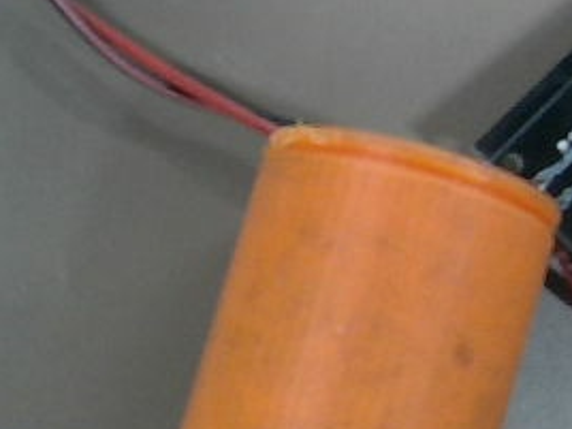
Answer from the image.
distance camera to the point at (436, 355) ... 13.4 centimetres.
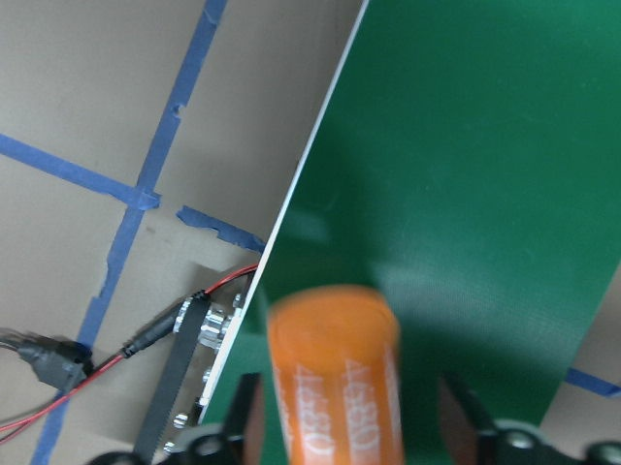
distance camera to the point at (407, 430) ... 20.7 centimetres.
